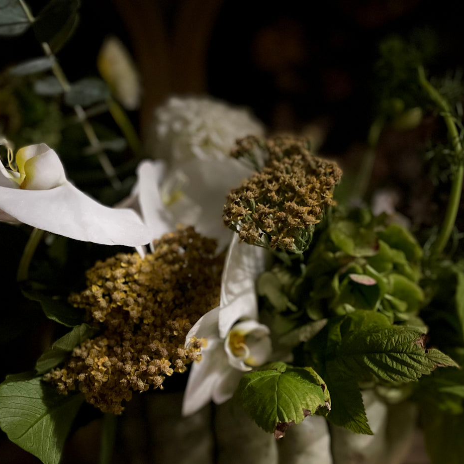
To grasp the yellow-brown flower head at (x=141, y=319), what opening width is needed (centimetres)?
6.9 cm
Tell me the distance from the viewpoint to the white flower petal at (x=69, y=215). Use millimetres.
388 mm
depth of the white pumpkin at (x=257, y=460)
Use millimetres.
451 mm
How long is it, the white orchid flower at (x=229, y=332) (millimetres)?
95 mm
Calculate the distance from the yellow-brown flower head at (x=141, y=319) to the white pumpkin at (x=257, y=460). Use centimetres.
10.8 cm
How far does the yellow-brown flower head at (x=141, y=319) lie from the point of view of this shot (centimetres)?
40.9 cm
